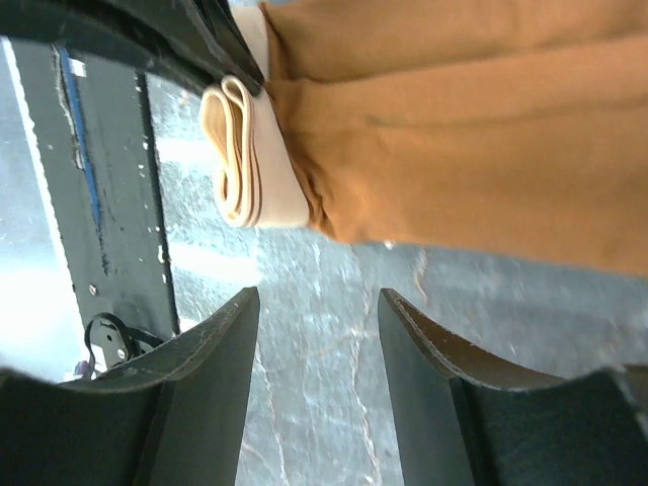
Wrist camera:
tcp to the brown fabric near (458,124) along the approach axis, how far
roughly 4 cm
